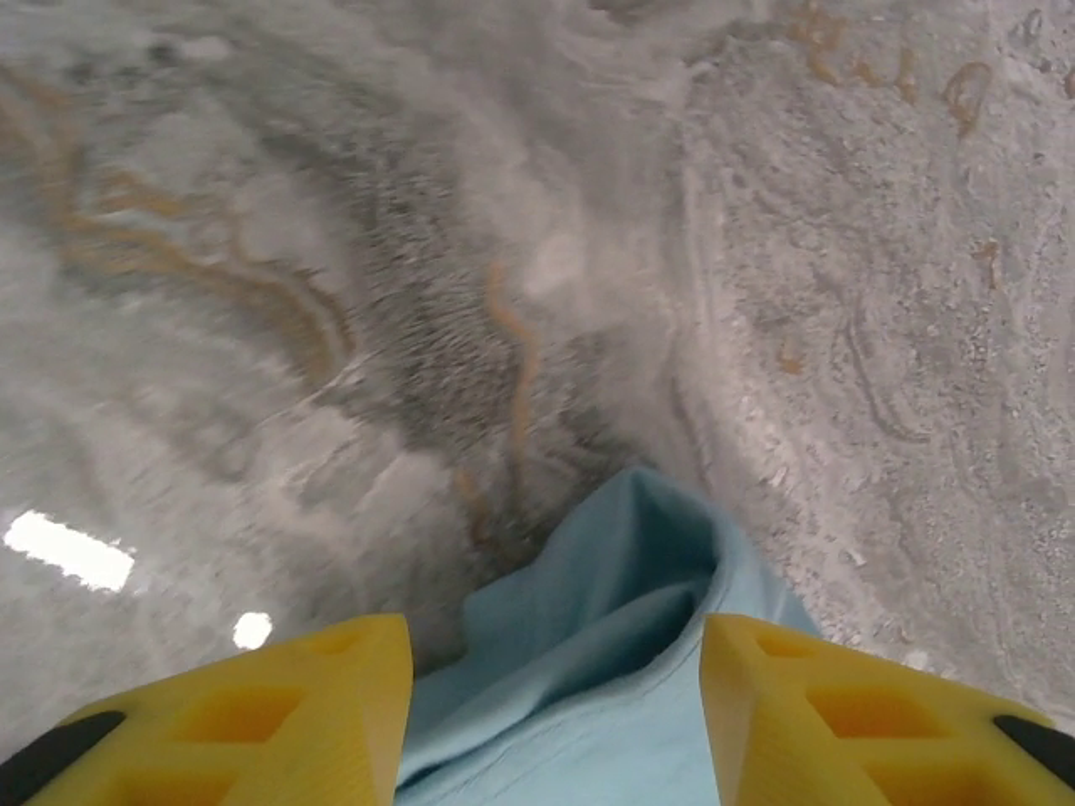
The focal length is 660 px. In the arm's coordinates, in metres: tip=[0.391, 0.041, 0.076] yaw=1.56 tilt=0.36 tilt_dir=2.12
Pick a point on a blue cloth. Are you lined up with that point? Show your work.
Blue cloth: at (568, 706)
Where the gripper would land: (473, 495)
Gap right in the picture ≈ 0.008 m
Gap up in the picture ≈ -0.025 m
Picture right, in the arm's axes = (cos(yaw), sin(yaw)) = (cos(1.56), sin(1.56)) = (0.011, 1.000)
Picture up, in the arm's axes = (-sin(yaw), cos(yaw)) = (-1.000, 0.011)
Move = gap right × picture right + gap up × picture up = 0.008 × (0.011, 1.000) + (-0.025) × (-1.000, 0.011) = (0.025, 0.008) m
New position = tip + move = (0.391, 0.041) + (0.025, 0.008) = (0.416, 0.049) m
Distance to move = √(0.025² + 0.008²) = 0.026 m
Lined up (within 0.02 m)? 0.026 ≥ 0.02, so no
